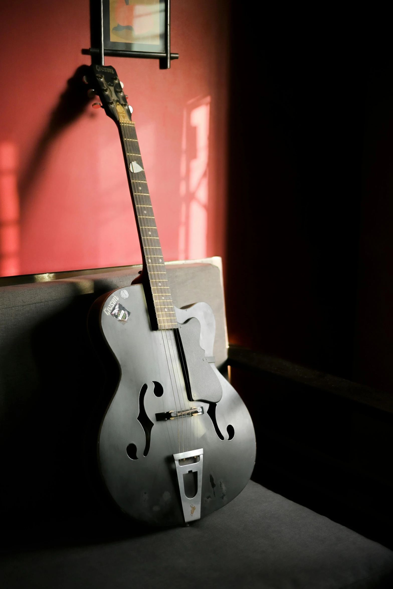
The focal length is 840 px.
> Estimate the true distance between the f-hole at [144, 419] and the fretboard at [148, 231].
Approx. 42 cm
> depth of the acoustic archtop guitar
Approx. 182 cm
> How far from the camera would you say the f-hole at [144, 419] is?
Approx. 178 cm
> Give me the range from the camera to the fretboard.
Approx. 190 cm
> Does pixel [145, 499] or pixel [63, 57] sit farther from the camera?
Pixel [63, 57]
> Quick sanity check: pixel [3, 481] more than 80 cm out from the camera?
Yes
